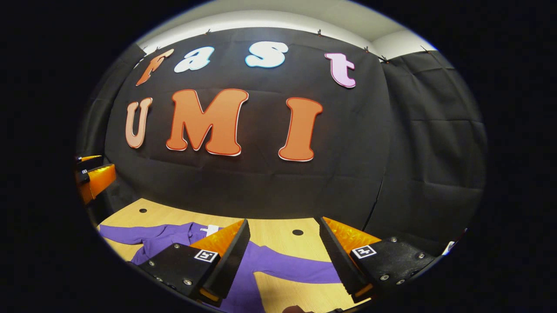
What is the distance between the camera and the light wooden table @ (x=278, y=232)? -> 56.6 cm
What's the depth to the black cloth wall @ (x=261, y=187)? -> 62.5 cm
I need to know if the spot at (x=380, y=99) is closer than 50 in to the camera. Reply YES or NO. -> YES
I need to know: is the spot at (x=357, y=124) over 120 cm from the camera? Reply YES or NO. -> NO
